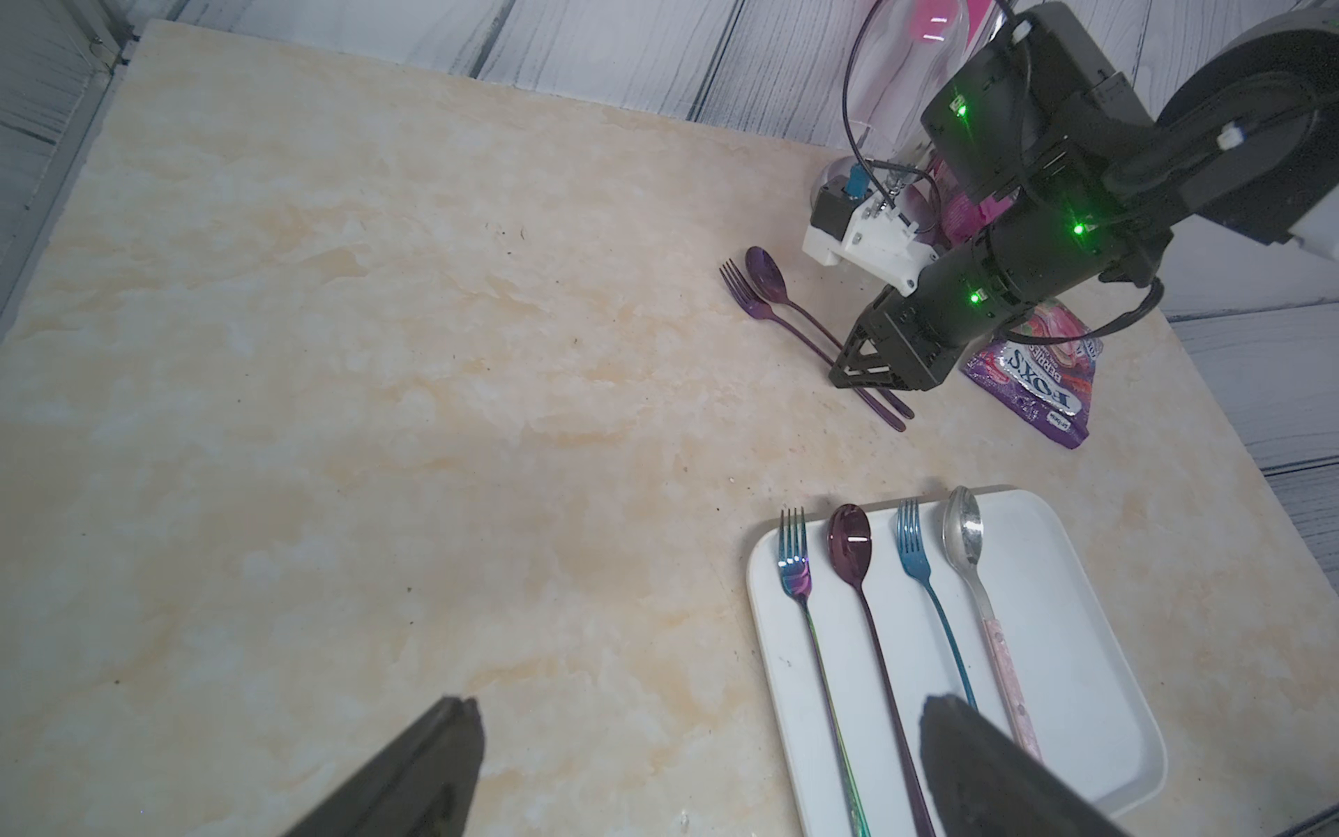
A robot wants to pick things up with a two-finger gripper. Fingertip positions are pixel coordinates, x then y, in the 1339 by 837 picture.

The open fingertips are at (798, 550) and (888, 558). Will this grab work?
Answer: Yes

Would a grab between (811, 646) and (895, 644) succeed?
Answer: No

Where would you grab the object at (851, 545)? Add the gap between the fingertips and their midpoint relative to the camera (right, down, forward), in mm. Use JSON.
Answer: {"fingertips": [[814, 559], [876, 561]], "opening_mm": 51, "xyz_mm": [119, 86, 334]}

